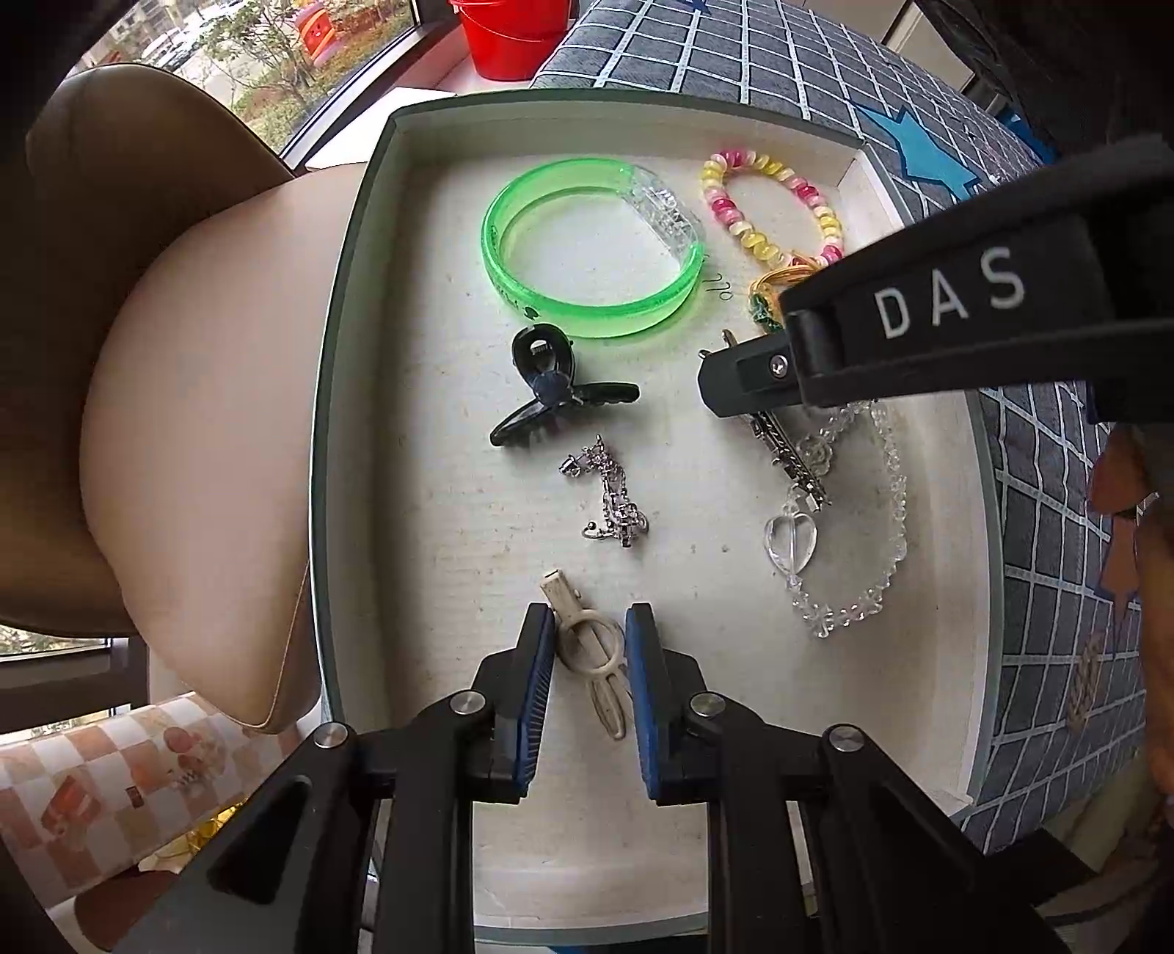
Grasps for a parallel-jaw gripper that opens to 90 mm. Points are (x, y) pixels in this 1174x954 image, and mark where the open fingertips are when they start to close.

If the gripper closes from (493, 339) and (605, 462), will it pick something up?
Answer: Yes

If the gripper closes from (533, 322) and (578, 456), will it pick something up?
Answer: Yes

